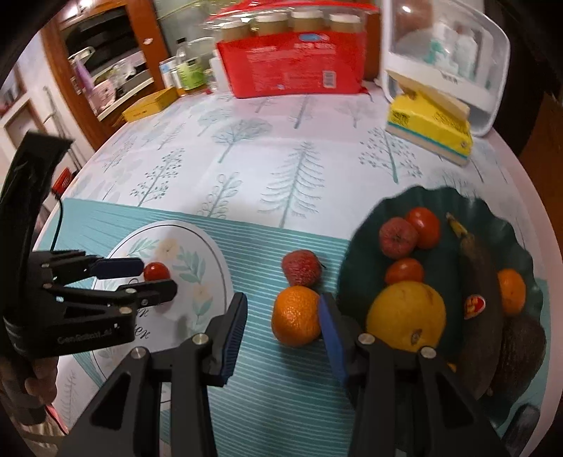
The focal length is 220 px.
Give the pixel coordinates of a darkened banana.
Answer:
(479, 281)

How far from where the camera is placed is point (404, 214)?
0.166m

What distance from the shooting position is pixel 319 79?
1.082ft

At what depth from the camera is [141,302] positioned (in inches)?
4.62

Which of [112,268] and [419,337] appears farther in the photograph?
[112,268]

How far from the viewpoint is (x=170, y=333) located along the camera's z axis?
156 millimetres

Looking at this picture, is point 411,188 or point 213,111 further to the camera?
point 213,111

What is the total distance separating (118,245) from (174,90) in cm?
55.0

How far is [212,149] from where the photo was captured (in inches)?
11.31

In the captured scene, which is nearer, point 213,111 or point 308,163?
point 308,163

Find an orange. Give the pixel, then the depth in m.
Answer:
(296,314), 0.124 m

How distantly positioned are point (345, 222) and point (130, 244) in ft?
0.800

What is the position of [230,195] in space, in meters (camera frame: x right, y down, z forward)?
(-0.057, -0.051, 0.229)

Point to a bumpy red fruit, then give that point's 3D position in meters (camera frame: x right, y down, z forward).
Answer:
(301, 268), at (0.013, 0.019, 0.148)

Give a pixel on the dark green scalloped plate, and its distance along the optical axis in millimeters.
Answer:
(369, 224), 158 millimeters

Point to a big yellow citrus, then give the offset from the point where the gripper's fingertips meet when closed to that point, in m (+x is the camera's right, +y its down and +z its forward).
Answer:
(406, 314), offset (0.066, 0.003, -0.032)

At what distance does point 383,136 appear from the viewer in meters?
0.262

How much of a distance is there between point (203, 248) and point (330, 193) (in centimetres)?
13.8

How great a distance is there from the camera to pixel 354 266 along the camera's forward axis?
14.5 cm

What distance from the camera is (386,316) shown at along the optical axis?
10.4cm

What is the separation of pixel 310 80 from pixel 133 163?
376mm

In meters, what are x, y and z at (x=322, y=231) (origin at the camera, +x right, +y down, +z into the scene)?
(0.036, -0.009, 0.191)
